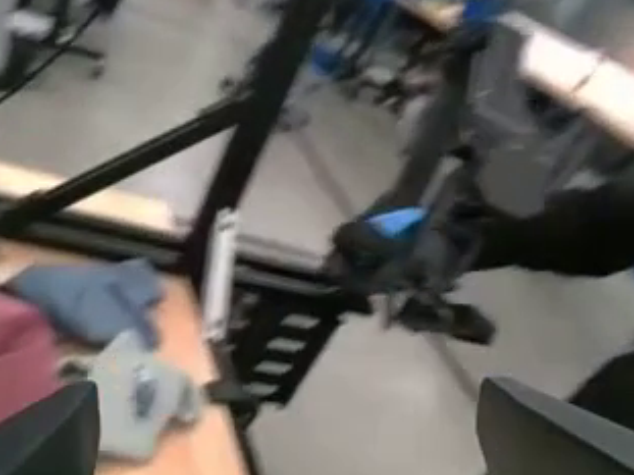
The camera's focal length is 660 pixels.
**Quick sanity check: point (15,278) more than 0.5 meters out from the camera?**
Yes

**Quick sanity check: point (127,414) more than 0.3 meters out from the camera?**
Yes

**Quick sanity check: point (23,204) more than 0.4 meters out from the camera?**
Yes

**Quick sanity check: point (202,473) more than 0.4 meters out from the camera?**
Yes

**Quick sanity check: point (500,298) more than 8.8 meters out from the camera?**
No

